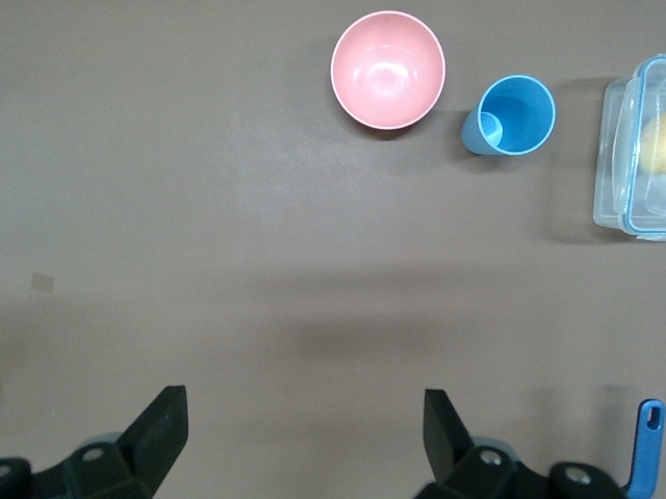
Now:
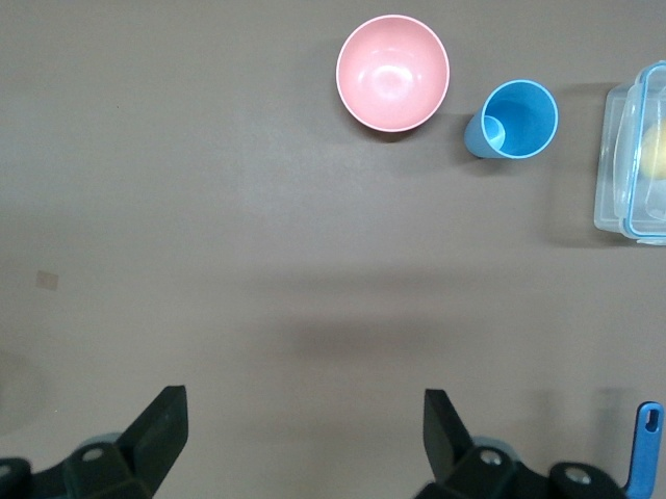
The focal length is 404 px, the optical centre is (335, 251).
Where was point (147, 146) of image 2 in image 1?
[141, 146]
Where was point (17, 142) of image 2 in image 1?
[10, 144]
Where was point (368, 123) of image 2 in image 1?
[364, 120]
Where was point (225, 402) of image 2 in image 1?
[223, 404]
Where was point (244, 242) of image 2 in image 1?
[240, 242]
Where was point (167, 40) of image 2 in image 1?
[160, 39]
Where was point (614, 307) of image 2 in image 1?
[614, 303]
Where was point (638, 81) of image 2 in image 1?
[636, 75]
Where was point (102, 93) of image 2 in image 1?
[95, 93]
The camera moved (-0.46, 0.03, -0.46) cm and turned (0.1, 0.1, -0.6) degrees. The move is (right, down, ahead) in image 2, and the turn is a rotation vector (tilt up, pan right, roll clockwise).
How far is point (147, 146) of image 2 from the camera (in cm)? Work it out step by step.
Match in image 1: (141, 146)
Lens distortion: small
Without the rotation = (141, 146) rotated by (-0.1, -0.1, 0.6) degrees = (141, 145)
Parallax in x = 141 - 147 = -6 px, too small to triangulate
Depth by eye ≈ 54.1 cm
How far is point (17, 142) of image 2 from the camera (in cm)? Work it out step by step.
Match in image 1: (10, 144)
Lens distortion: small
Without the rotation = (10, 144) rotated by (-0.1, -0.1, 0.6) degrees = (10, 141)
Parallax in x = 10 - 17 = -7 px, too small to triangulate
Depth by eye ≈ 54.2 cm
